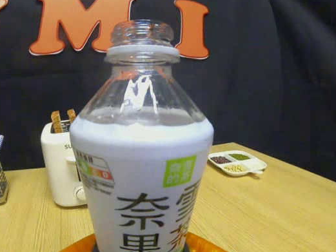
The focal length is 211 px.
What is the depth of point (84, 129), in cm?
7.3
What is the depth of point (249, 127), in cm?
86.5
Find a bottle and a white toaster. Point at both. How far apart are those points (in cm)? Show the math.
Bottle: pixel (140, 187), depth ≈ 7.2 cm
White toaster: pixel (60, 171), depth ≈ 34.6 cm
Offset across the image ≈ 14.2 cm
Depth offset = 34.6 − 7.2 = 27.4 cm
Total distance = √(offset across the image² + depth offset²) = √(14.2² + 27.4²) = 30.9 cm
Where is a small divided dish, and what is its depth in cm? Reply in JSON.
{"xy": [237, 162], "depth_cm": 55.2}
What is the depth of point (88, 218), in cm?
34.2
